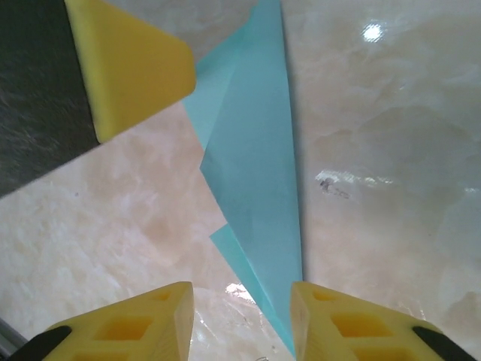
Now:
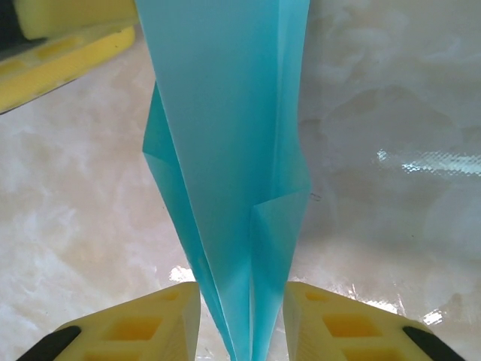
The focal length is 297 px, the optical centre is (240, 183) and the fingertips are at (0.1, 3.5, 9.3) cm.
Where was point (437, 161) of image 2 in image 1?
[455, 168]
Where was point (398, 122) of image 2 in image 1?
[420, 134]
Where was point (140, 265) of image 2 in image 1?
[200, 242]
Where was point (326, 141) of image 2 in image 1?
[356, 148]
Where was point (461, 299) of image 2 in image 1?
[474, 298]
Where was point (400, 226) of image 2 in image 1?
[418, 225]
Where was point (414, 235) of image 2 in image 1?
[431, 235]
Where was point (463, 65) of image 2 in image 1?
[479, 87]
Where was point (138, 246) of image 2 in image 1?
[201, 226]
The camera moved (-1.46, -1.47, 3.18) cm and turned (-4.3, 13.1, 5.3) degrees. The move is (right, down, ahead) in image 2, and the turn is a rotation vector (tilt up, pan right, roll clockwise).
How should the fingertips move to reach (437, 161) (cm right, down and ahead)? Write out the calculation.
In image 1: (455, 168)
Lens distortion: small
Corrected for the turn = (455, 168) rotated by (4.3, -13.1, -5.3) degrees = (363, 134)
Parallax in x = 363 − 437 = -74 px
Pixels from centre = 363 − 240 = 123 px
Depth = (focal length × move right − pixels from centre × move ahead) ÷ parallax = (297 × (-1.46) − 123 × 3.18) ÷ (-74) = (-433.62 − 391.14) ÷ (-74) = -824.76 ÷ (-74) = 11.1 cm
Right of the camera ≈ 7.5 cm
Down from the camera ≈ -0.9 cm
Offset = (right, down, depth) − fingertips = (7.5, -0.9, 11.1) − (0.1, 3.5, 9.3) = (7.4, -4.4, 1.8) cm
Between the fingers? no
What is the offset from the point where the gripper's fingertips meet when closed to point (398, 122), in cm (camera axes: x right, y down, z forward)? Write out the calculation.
In image 1: (420, 134)
Lens distortion: small
Corrected for the turn = (420, 134) rotated by (4.3, -13.1, -5.3) degrees = (334, 105)
Parallax in x = 334 − 398 = -64 px
Pixels from centre = 334 − 240 = 94 px
Depth = (focal length × move right − pixels from centre × move ahead) ÷ parallax = (297 × (-1.46) − 94 × 3.18) ÷ (-64) = (-433.62 − 298.92) ÷ (-64) = -732.54 ÷ (-64) = 11.4 cm
Right of the camera = (x − centre x) × depth ÷ focal length = (398 − 240) × 11.4 ÷ 297 = 6.1 cm
Down from the camera = (y − centre y) × depth ÷ focal length = (122 − 183) × 11.4 ÷ 297 = -2.3 cm
Offset = (right, down, depth) − fingertips = (6.1, -2.3, 11.4) − (0.1, 3.5, 9.3) = (6.0, -5.8, 2.1) cm
Between the fingers? no
